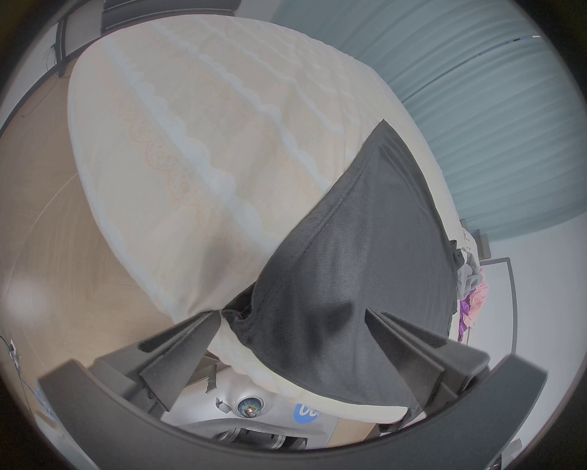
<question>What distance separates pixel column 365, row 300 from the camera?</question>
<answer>0.134m or so.</answer>
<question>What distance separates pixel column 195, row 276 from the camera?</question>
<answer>0.080m or so.</answer>
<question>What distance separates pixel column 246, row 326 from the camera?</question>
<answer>0.081m or so.</answer>
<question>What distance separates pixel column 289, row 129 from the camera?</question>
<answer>0.131m or so.</answer>
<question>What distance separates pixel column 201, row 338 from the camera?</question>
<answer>0.065m or so.</answer>
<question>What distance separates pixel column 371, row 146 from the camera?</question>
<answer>0.198m or so.</answer>
